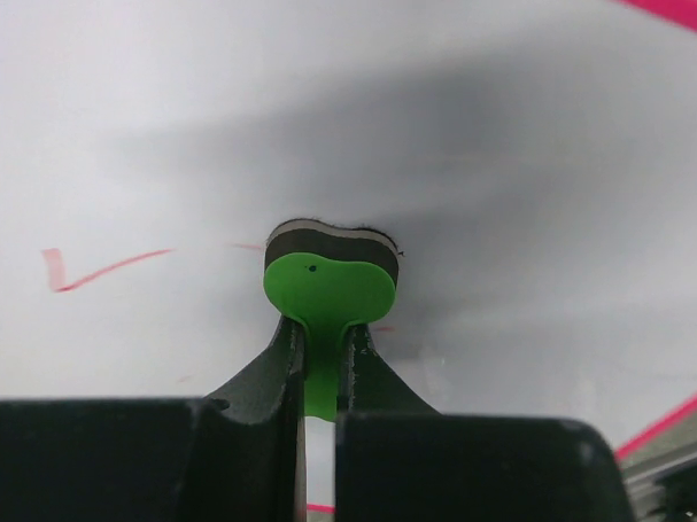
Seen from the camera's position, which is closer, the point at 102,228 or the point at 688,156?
the point at 688,156

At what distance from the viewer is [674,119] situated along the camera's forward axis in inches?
4.36

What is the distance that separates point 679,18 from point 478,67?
1.70 inches

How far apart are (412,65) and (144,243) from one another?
98 mm

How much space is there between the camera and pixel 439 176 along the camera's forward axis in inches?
5.02

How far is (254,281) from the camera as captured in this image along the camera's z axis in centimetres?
15.1

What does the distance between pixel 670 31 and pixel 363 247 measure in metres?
0.087

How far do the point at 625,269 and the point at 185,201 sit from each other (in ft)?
0.458

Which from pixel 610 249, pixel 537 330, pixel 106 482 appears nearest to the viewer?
pixel 106 482

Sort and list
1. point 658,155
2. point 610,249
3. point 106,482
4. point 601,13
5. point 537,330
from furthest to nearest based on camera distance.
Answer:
point 537,330
point 610,249
point 658,155
point 601,13
point 106,482

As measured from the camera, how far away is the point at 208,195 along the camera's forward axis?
0.443 feet

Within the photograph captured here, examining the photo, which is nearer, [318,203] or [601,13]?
[601,13]

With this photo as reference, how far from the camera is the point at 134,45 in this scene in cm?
11.4

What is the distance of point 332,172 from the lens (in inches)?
5.12

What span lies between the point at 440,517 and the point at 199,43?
0.116 metres

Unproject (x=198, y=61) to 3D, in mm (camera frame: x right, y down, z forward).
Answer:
(-38, -51, 115)

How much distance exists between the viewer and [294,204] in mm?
135

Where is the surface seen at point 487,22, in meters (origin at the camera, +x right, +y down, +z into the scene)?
(0.031, -0.054, 0.101)

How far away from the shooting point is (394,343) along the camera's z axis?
16.5 cm

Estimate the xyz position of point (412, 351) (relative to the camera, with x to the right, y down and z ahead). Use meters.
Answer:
(0.024, 0.034, 0.167)

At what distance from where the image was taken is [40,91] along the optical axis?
0.120 meters

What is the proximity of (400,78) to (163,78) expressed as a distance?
0.203 feet

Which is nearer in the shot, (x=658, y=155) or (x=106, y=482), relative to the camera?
(x=106, y=482)
